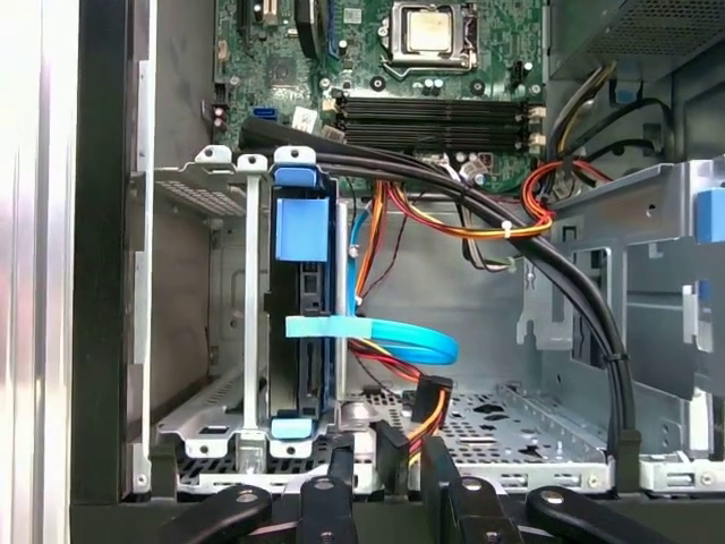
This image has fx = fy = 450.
Measured from the camera, the disk seen at (310, 380) is 0.194 m away.
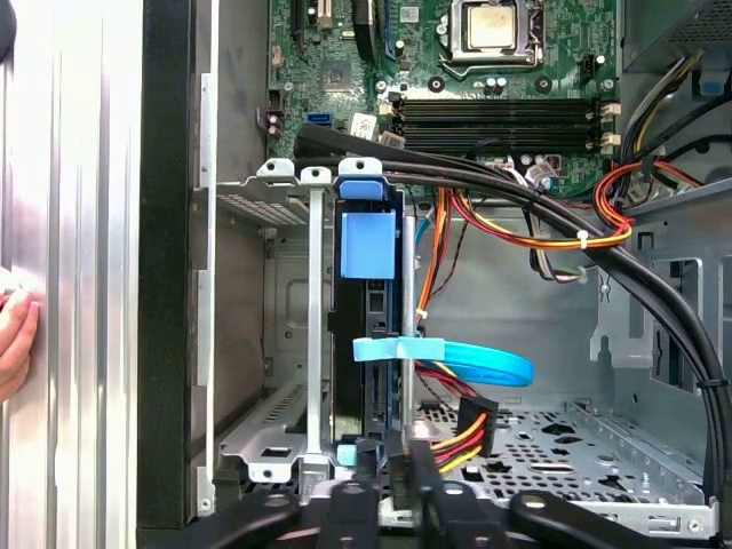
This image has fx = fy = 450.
Measured from the camera, the disk seen at (368, 332) is 0.184 m away.
